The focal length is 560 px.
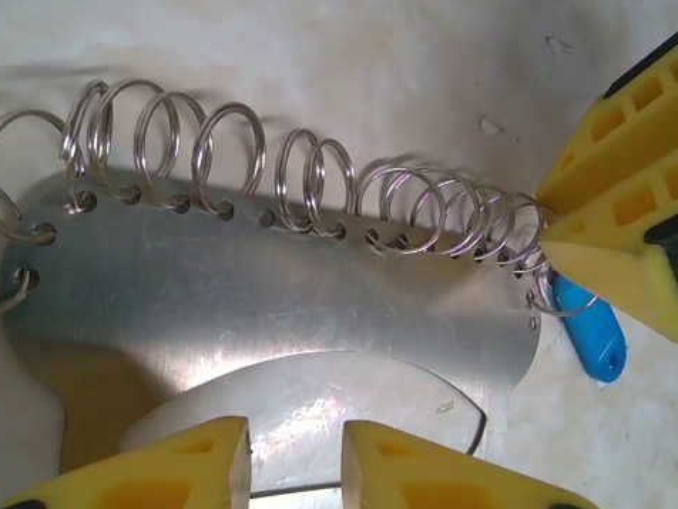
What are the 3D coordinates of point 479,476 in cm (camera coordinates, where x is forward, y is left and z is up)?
(7.4, -1.8, -2.8)

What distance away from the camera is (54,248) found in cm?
9.9

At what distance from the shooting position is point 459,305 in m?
0.162

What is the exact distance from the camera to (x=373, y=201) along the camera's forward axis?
0.481ft

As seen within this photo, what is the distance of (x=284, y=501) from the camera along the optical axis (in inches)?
4.92

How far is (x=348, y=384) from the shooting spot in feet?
0.453

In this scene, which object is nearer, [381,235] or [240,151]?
[240,151]

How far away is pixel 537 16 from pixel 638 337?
0.406ft

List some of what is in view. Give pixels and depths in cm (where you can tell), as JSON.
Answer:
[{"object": "rings", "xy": [167, 131]}, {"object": "keyring", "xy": [311, 186]}, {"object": "blue key", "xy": [594, 340], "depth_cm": 19.2}]

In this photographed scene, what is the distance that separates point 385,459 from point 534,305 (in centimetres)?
12.0

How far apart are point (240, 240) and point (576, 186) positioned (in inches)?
3.90

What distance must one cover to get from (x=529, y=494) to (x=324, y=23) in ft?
0.379

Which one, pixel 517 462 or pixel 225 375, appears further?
pixel 517 462

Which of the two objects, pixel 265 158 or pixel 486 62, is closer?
pixel 265 158

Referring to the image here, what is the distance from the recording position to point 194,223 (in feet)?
0.382

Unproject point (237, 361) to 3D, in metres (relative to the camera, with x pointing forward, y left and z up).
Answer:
(0.120, 0.022, -0.023)

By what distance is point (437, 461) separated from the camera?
77 millimetres

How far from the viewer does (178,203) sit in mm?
114
